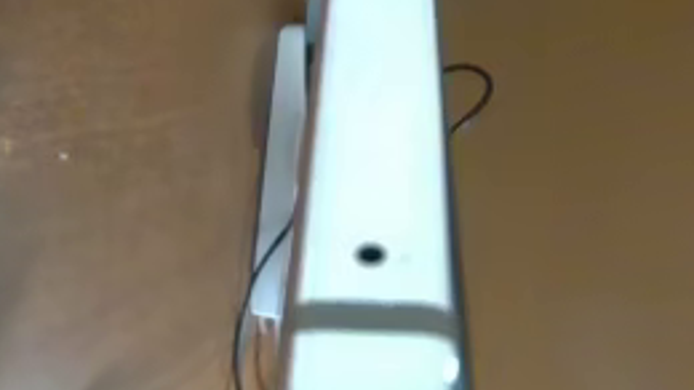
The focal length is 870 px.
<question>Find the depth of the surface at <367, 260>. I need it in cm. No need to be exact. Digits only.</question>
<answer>8</answer>
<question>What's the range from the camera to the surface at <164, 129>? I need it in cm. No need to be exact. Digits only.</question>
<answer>46</answer>
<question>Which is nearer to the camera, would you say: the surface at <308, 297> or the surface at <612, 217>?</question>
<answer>surface at <308, 297></answer>
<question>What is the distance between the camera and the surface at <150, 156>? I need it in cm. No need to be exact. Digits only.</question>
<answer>45</answer>
